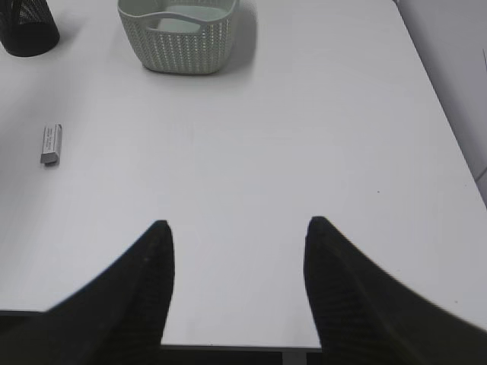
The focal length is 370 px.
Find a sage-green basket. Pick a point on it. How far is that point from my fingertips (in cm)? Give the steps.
Where the fingertips would meet: at (241, 246), depth ~ 12.1 cm
Sage-green basket: at (179, 34), depth ~ 45.6 cm
Forward = object depth - fingertip depth = 45.6 - 12.1 = 33.5 cm
Right of the fingertips ~ -7.9 cm
Down from the fingertips ~ -18.9 cm
Distance = sqrt(forward**2 + right**2 + down**2) = sqrt(33.5**2 + (-7.9)**2 + (-18.9)**2) = 39.3 cm
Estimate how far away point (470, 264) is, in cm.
35.6
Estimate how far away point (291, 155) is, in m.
0.432
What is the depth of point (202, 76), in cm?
51.5
